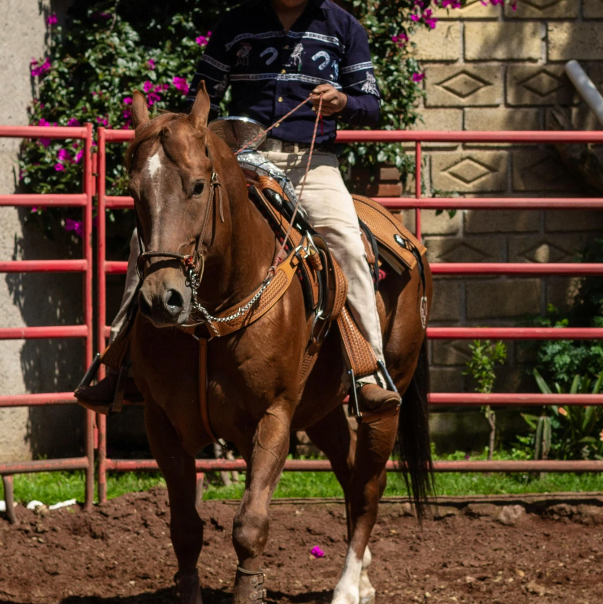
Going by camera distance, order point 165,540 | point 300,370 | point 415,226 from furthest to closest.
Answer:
point 415,226 → point 165,540 → point 300,370

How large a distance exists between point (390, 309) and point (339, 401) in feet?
2.88

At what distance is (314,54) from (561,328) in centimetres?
427

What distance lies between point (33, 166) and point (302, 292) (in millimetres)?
6455

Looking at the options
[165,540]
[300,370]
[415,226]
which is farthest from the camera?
[415,226]

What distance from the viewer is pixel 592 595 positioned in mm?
10964

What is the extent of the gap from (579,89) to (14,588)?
7737mm

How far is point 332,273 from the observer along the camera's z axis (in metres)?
9.35

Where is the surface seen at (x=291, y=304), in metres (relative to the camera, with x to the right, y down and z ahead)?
(-0.04, 0.01, 8.67)

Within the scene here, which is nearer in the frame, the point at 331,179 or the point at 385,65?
the point at 331,179

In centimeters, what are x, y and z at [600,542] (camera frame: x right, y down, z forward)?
(166, 133, 1235)

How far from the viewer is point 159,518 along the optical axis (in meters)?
12.5

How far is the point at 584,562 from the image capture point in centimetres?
1186

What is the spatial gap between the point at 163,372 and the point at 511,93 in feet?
31.1

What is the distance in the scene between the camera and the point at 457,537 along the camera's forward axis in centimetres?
1266

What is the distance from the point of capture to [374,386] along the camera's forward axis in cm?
943

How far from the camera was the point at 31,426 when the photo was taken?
15.3m

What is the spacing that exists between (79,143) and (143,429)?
2.16 metres

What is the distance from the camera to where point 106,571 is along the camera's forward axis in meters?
11.4

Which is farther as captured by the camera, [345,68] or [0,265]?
[0,265]

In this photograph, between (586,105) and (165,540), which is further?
(586,105)

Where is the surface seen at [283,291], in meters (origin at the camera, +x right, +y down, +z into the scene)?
(-0.07, -0.04, 8.53)

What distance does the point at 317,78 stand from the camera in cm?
965
